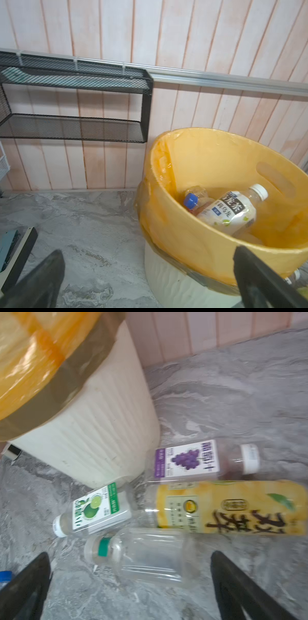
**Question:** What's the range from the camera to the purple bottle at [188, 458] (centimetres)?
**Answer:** 26.3 centimeters

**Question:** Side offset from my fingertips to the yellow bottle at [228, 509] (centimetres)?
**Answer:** Right by 11.3 centimeters

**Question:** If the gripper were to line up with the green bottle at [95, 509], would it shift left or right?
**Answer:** Left

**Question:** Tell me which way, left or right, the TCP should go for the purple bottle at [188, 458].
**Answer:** Right

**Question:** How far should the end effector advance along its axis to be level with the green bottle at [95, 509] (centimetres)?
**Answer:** 17.0 centimeters

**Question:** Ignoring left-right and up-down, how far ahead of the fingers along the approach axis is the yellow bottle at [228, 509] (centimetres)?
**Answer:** 8.7 centimeters

